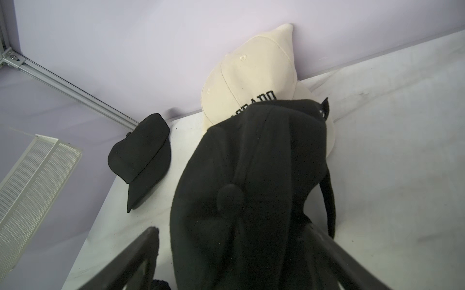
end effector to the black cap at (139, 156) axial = 28.8 centimetres
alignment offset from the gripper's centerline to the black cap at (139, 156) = 23.1 centimetres left; 12.7 centimetres down
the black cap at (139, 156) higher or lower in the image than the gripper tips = higher
